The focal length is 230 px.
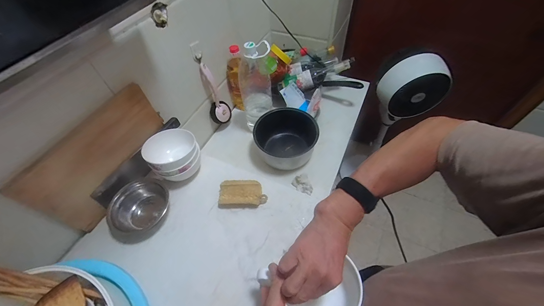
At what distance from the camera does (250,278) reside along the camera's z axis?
1.527 feet

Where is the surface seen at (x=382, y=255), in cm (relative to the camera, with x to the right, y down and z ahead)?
(61.4, 57.2, 129.6)

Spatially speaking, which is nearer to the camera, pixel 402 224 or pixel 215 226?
pixel 215 226

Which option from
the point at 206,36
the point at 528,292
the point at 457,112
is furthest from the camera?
the point at 457,112

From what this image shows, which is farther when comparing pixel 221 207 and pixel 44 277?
pixel 221 207

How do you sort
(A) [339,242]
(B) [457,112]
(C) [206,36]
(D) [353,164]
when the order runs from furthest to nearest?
(D) [353,164], (B) [457,112], (C) [206,36], (A) [339,242]

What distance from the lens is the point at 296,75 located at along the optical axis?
3.018ft

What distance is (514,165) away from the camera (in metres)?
0.25

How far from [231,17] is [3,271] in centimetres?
81.6

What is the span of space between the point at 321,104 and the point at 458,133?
62.5cm

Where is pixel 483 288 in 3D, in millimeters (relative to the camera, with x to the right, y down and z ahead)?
(201, 129, 221)

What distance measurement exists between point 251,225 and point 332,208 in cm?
24.3

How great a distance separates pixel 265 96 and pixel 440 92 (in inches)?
28.08

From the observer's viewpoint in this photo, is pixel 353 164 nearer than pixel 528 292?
No

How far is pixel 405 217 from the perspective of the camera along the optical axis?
55.39 inches

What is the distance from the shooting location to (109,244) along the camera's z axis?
0.52 meters

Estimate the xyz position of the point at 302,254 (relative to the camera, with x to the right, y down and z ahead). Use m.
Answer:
(0.041, 0.138, 0.318)

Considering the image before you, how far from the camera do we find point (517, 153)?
0.25 m

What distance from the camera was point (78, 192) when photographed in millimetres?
490

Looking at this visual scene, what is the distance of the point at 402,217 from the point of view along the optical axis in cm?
141.5

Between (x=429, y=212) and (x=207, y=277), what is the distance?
4.416 feet

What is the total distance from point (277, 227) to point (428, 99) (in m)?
0.86

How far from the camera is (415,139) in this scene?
1.115 ft
